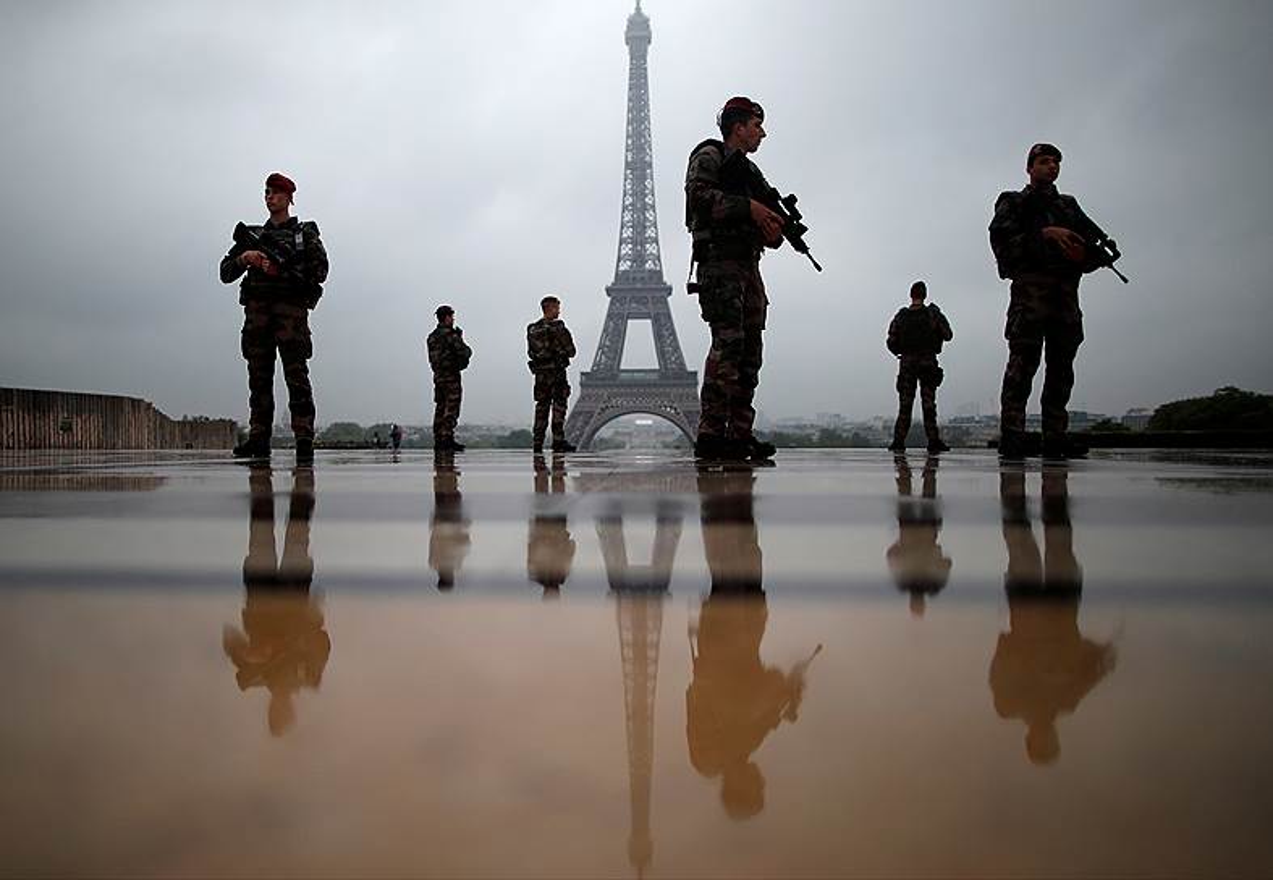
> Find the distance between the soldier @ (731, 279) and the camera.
About 451.9 centimetres
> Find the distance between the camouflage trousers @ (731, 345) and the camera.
About 449.6 centimetres
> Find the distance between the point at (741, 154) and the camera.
About 446.1 centimetres
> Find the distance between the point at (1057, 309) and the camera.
About 482.3 centimetres
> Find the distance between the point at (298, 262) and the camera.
About 522.7 centimetres
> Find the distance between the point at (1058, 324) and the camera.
About 483.9 centimetres
